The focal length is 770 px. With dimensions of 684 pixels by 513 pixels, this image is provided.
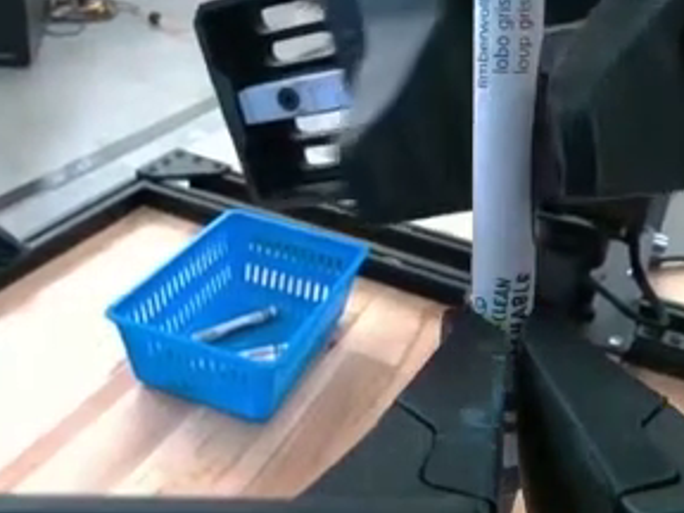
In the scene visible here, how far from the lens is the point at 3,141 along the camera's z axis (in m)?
2.754

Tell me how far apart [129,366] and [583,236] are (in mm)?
325

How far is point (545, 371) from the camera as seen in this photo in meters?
0.081

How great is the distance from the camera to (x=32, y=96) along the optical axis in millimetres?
3110

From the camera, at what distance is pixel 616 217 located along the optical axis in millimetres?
545

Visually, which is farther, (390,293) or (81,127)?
(81,127)

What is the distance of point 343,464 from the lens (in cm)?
6.5

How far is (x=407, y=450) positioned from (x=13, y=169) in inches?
107.24

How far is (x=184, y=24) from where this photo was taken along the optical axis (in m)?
4.074

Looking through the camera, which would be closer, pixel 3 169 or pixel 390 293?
pixel 390 293

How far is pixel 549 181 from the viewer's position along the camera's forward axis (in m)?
0.097

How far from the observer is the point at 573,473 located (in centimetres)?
7.1

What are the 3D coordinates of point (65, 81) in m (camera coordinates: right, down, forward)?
(-1.118, -0.719, 3.268)

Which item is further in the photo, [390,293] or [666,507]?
[390,293]

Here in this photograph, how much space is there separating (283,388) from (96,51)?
348.1cm

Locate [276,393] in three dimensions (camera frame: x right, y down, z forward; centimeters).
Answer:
(-3.7, 8.1, 47.5)

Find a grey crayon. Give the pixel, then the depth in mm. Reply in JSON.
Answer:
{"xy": [504, 91], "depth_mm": 91}

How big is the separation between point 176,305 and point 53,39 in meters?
3.581
